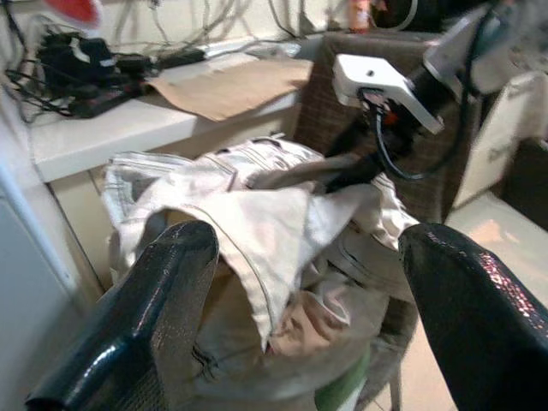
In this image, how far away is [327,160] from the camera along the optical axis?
0.353 meters

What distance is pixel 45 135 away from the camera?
0.577 meters

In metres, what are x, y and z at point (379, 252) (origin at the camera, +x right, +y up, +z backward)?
(0.112, -0.051, -0.378)

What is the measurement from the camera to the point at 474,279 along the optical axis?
6.9 cm

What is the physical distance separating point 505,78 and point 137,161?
0.404 m

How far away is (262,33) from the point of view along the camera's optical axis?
1.170m

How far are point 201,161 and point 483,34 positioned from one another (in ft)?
1.076

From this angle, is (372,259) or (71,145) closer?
(372,259)

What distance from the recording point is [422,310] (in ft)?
0.289

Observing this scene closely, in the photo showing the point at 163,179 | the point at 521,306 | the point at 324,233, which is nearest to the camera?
the point at 521,306

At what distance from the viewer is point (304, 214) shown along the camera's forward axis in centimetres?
30.2

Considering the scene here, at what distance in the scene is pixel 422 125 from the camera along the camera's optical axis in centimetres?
31.9

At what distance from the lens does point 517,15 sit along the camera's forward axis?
24.7 cm

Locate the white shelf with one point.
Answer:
[129,119]

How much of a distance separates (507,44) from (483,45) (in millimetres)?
16

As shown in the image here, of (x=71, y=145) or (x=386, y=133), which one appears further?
(x=71, y=145)

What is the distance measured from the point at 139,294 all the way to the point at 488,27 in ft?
1.010

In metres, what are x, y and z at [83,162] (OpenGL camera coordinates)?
(-0.296, 0.066, -0.529)
